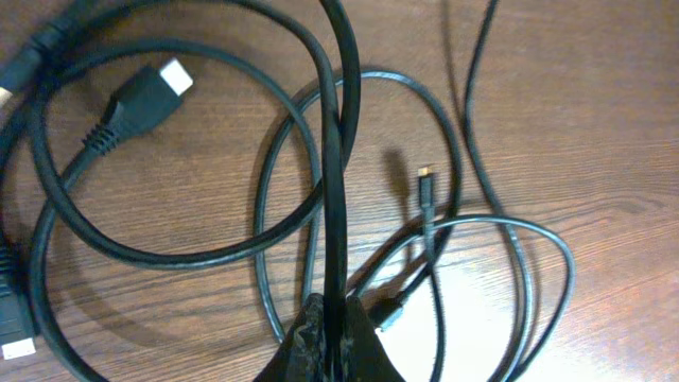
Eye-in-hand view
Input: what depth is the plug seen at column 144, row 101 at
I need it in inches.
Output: 5.8 inches.
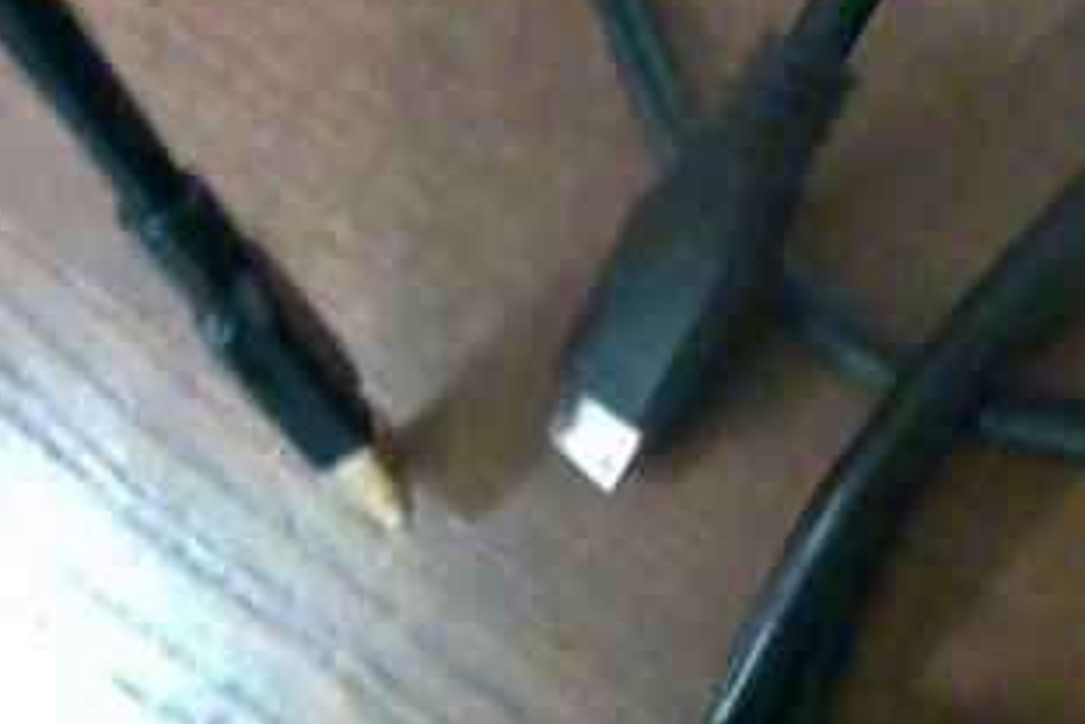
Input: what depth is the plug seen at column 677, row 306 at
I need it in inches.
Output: 4.1 inches.
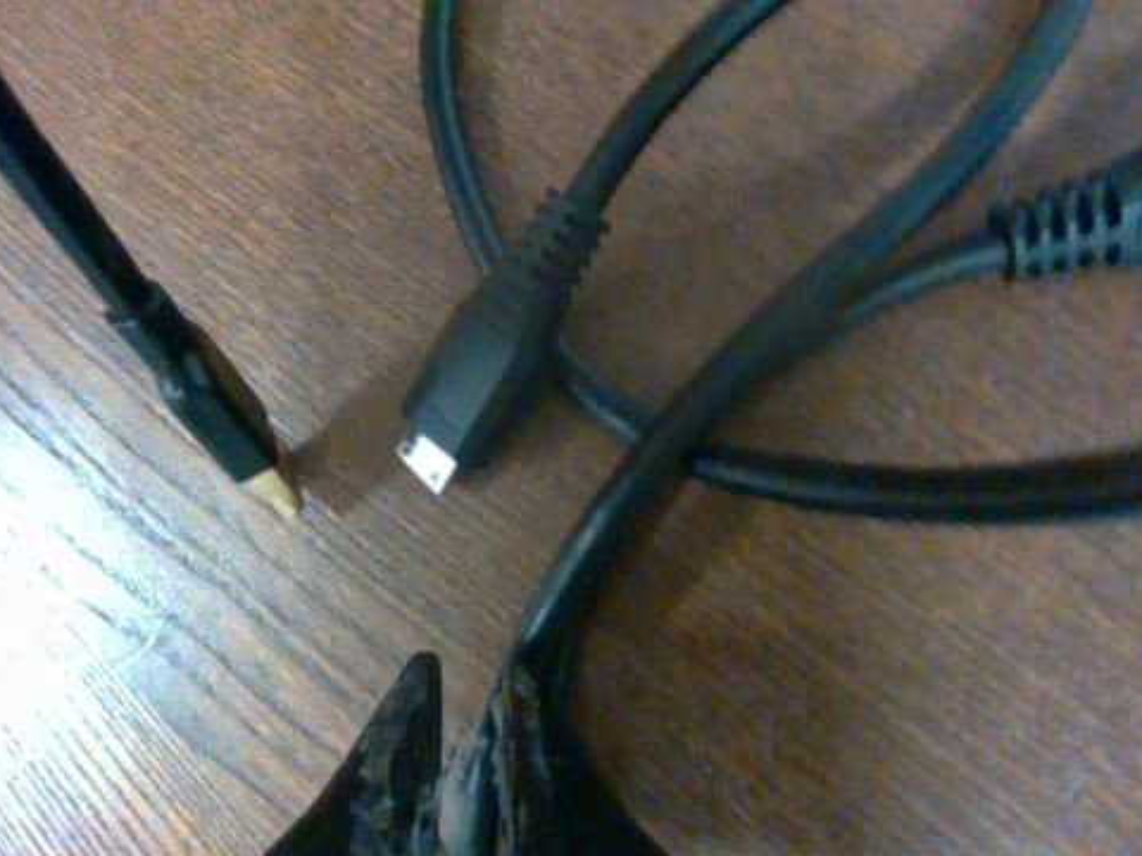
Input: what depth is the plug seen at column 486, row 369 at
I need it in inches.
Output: 4.2 inches.
